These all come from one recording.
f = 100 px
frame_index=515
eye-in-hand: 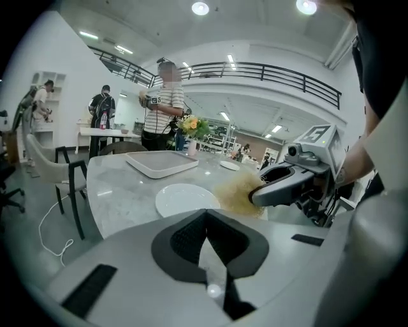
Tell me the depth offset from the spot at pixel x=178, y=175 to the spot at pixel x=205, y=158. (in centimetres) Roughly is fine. Estimated 42 cm.
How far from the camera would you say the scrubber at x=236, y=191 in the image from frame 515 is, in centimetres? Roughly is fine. 13 cm, roughly.
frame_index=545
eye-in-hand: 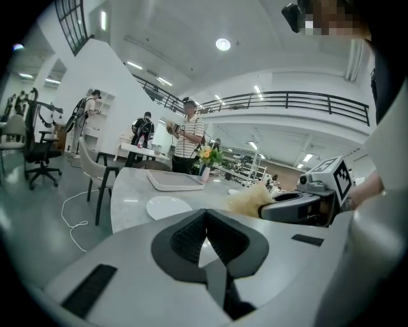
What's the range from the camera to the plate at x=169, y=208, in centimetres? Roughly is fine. Around 30 cm.
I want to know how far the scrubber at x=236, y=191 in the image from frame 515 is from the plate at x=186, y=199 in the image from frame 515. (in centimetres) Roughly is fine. 15 cm
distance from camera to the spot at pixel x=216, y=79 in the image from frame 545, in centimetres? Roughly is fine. Roughly 378 cm from the viewpoint.
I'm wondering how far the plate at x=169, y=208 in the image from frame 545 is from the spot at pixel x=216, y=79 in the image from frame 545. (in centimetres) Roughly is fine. My estimate is 546 cm.
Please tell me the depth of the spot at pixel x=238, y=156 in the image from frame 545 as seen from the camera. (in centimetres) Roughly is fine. I'd say 298 cm.
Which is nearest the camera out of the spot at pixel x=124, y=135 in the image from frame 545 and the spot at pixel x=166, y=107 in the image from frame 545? Going with the spot at pixel x=124, y=135 in the image from frame 545.
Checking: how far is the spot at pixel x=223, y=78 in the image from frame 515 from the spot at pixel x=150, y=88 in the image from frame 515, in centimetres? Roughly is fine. About 358 cm, straight-line.
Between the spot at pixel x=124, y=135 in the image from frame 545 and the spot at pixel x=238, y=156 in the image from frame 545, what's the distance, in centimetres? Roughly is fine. ~371 cm
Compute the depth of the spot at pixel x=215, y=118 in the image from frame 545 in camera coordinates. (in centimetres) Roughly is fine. Close to 377 cm.
